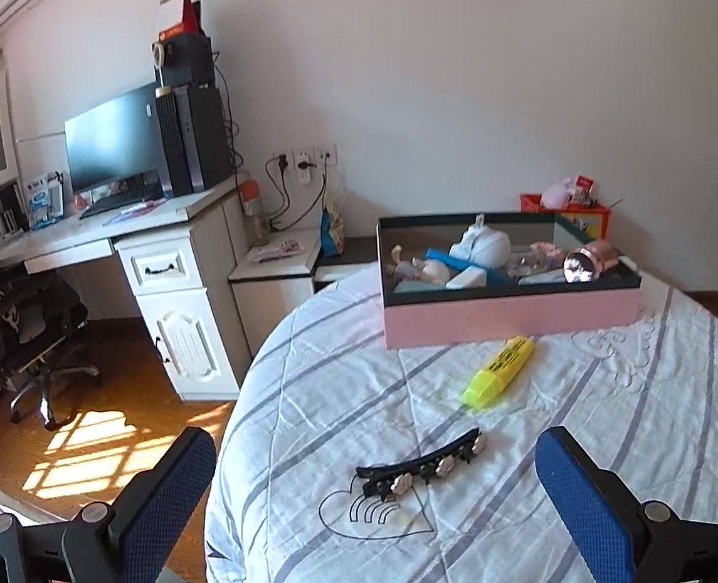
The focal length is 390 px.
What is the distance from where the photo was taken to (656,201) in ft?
4.585

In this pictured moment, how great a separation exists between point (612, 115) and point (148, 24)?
2031mm

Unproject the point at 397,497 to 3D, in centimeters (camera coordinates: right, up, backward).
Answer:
(2.4, -13.0, -21.9)

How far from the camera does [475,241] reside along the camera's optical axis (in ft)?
1.377

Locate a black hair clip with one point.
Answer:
(422, 467)

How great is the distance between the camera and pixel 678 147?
1.261 meters

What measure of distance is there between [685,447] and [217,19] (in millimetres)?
1788

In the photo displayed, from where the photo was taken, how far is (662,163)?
4.312ft

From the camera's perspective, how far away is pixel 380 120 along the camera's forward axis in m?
1.379

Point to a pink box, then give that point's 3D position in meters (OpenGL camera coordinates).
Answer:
(513, 316), at (0.149, -0.023, -0.352)

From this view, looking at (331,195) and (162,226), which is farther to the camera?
(331,195)

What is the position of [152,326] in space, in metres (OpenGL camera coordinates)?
(-0.721, -0.113, -1.209)

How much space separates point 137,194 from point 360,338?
4.601 ft

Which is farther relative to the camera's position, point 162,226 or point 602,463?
point 162,226

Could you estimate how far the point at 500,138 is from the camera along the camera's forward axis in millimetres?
1373

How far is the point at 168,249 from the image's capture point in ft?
3.502

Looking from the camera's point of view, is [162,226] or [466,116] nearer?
[162,226]

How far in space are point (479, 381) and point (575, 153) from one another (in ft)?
4.896

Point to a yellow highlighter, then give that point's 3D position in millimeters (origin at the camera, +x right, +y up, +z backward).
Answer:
(500, 373), at (117, -67, -299)

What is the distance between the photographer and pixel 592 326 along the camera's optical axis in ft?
1.160
